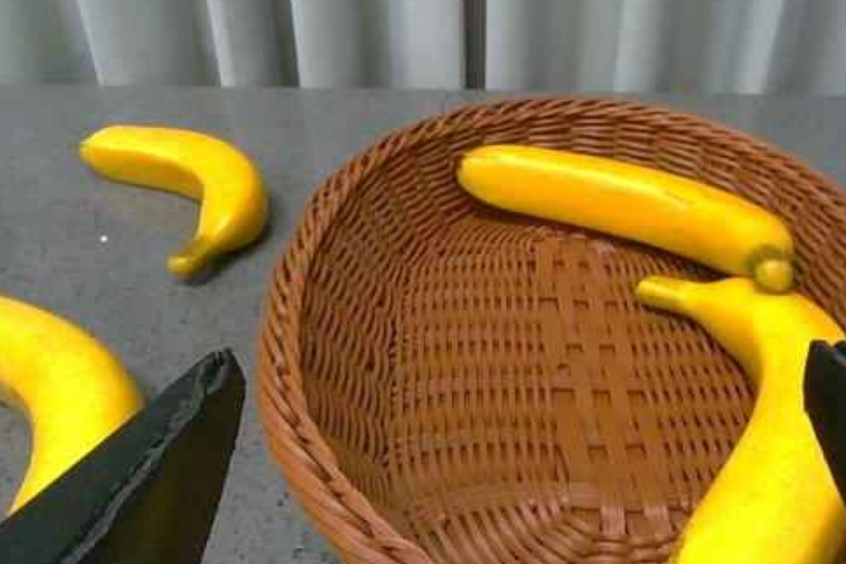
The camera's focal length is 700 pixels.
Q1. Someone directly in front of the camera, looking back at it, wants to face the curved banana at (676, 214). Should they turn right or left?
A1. left

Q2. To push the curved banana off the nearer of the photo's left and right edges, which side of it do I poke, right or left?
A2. left

